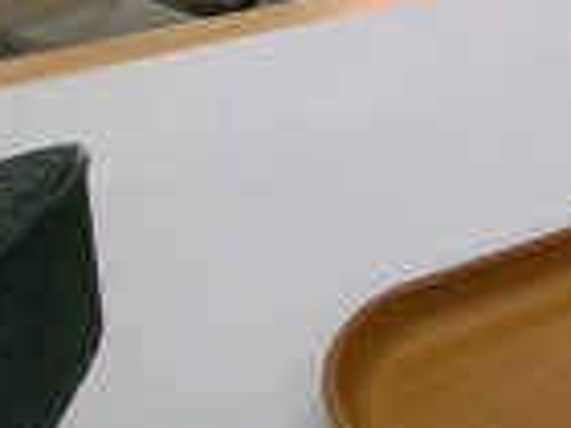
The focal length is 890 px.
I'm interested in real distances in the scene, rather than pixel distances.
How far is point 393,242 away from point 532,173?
0.192 ft

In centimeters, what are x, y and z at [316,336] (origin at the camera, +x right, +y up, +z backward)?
(0.8, -3.1, -23.1)

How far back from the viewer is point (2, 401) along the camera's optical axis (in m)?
0.078

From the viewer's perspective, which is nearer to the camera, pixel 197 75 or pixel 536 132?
pixel 536 132

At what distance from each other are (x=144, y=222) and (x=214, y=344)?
2.71 inches

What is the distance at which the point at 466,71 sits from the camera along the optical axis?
356 mm

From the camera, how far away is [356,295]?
0.796ft

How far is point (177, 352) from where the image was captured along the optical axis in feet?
0.768

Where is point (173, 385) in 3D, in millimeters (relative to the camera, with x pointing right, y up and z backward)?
(-26, -41, -223)

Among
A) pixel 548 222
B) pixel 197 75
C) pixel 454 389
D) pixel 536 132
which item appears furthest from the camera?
pixel 197 75

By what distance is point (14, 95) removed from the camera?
38.9cm

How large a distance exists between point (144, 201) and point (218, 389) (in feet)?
0.316

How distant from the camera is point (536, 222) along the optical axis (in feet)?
0.854

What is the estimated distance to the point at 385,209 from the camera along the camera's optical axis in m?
0.277

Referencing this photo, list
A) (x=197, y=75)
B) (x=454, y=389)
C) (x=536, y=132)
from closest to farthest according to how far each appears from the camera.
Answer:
(x=454, y=389), (x=536, y=132), (x=197, y=75)

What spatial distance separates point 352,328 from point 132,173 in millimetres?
136

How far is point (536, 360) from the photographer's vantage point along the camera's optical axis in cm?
20.8

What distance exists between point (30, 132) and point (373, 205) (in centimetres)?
15.1

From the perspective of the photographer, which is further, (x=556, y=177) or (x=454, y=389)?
(x=556, y=177)

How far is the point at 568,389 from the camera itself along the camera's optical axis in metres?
0.200

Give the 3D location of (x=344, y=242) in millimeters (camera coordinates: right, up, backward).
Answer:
(18, -8, -264)
